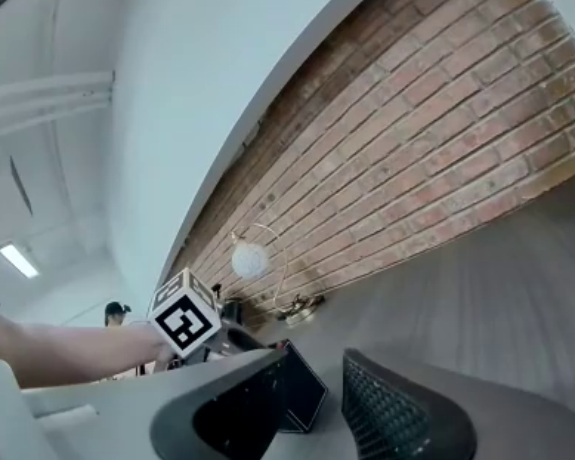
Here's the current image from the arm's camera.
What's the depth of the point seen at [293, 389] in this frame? about 278mm
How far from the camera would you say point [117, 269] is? about 3061mm
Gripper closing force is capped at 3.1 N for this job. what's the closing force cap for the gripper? The closing force is capped at 3.1 N.
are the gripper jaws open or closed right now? open
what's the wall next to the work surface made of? It's a brick wall with reddish-brown bricks and light mortar.
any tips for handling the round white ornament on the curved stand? Grip it gently and move slowly, since it hangs from a thin stand and could swing or tip.
